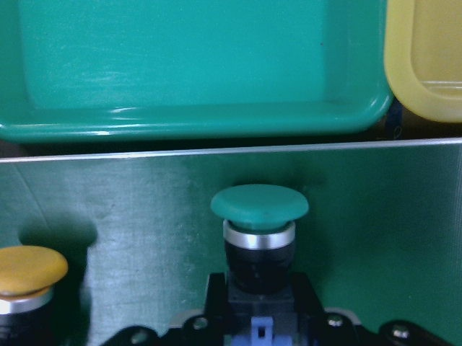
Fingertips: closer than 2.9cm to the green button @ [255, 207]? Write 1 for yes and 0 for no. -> 0
